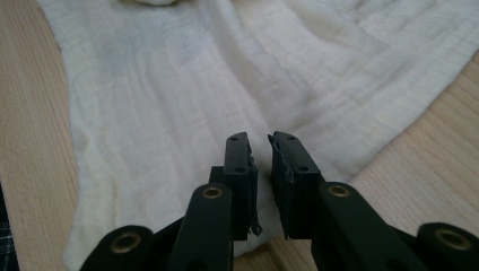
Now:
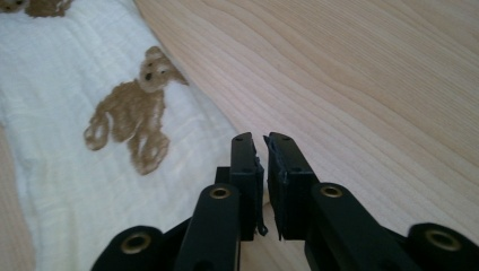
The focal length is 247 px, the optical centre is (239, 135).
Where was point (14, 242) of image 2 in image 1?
[71, 171]
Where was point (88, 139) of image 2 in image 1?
moved
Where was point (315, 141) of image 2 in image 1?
[421, 106]
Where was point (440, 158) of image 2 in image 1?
out of view
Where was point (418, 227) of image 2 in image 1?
on the gripper
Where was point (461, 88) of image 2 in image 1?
out of view
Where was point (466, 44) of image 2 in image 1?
out of view
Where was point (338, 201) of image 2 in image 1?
on the gripper
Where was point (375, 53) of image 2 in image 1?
out of view
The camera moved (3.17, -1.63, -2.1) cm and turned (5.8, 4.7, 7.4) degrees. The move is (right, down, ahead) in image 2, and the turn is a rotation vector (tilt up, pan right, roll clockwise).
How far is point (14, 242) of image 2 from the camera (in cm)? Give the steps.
Same point in image 1: (71, 171)
Lens distortion: small
With the camera's turn undone = (71, 171) rotated by (-5.8, -4.7, -7.4) degrees = (43, 225)
Disparity in x = 43 − 14 = 29 px
Pixels from centre = 43 − 239 = -196 px
Depth = (focal length × move right − pixels from centre × move ahead) ÷ disparity = (247 × 3.17 − (-196) × (-2.1)) ÷ 29 = (782.99 − 411.6) ÷ 29 = 371.39 ÷ 29 = 12.8 cm
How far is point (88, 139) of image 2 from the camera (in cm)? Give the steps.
Same point in image 1: it moved, so can't triangulate
Estimated depth ≈ 15.3 cm
